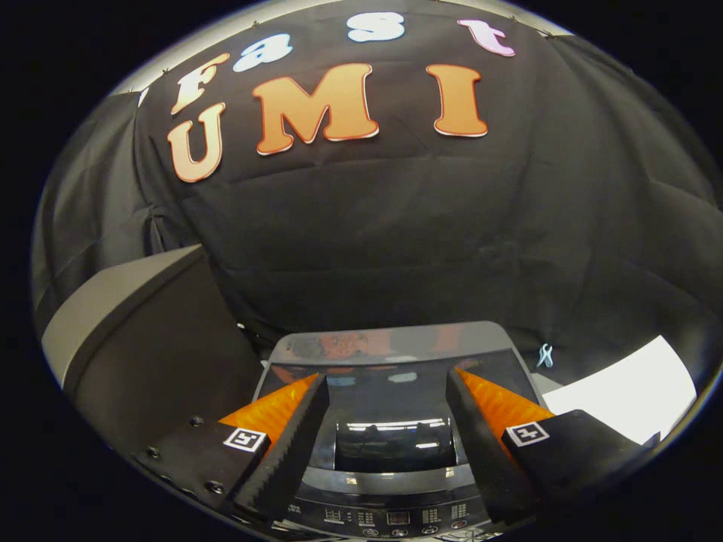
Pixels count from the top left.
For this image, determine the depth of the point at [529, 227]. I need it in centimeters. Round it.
Around 63 centimeters.
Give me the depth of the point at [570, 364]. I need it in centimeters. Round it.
80 centimeters or so.
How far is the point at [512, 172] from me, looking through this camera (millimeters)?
About 560 millimeters from the camera.
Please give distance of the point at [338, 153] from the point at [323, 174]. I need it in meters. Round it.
Close to 0.08 meters.
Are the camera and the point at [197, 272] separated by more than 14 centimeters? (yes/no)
yes
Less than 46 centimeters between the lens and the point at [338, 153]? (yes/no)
no
